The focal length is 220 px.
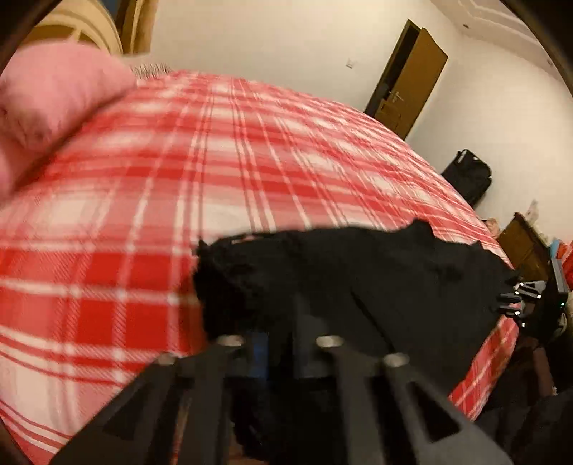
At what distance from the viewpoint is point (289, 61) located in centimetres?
158.1

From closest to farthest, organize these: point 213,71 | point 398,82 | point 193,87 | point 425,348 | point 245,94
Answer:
point 425,348 → point 193,87 → point 245,94 → point 213,71 → point 398,82

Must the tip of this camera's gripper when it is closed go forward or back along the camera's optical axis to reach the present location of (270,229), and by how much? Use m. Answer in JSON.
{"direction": "forward", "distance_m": 0.071}

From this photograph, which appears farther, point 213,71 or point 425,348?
point 213,71

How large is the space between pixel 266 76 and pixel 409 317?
2272mm

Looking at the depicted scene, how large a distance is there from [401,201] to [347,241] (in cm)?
27.9

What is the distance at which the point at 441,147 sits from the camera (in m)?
2.060

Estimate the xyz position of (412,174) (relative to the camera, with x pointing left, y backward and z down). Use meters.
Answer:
(-0.403, -0.556, -0.211)

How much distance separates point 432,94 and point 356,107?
133.8 centimetres

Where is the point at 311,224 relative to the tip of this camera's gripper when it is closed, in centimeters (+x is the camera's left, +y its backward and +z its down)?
(-3.3, -9.6, -5.5)

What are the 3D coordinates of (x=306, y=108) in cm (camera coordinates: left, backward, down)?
(-10.1, -70.8, -51.2)

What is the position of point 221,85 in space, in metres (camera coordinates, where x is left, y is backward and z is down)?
(0.221, -0.651, -0.601)

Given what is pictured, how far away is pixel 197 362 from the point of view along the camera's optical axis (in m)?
0.067

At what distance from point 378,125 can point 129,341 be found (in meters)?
1.483

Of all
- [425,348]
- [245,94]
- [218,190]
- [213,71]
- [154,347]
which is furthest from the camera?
[213,71]

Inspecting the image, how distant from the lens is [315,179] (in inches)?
12.00

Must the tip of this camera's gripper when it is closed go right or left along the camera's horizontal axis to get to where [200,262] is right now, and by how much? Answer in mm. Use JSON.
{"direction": "left", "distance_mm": 50}

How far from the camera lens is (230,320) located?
11.5 centimetres

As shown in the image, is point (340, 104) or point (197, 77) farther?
point (340, 104)

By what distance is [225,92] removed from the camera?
570 millimetres

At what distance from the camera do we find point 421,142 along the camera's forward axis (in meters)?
2.351

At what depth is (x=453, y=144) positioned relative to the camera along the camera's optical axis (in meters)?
1.873

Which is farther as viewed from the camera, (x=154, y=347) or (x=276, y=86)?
(x=276, y=86)

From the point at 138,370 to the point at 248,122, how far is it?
437mm

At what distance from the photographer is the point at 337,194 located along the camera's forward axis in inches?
11.64

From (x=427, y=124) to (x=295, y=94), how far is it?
8.145ft

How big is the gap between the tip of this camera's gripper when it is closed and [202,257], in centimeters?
5.5
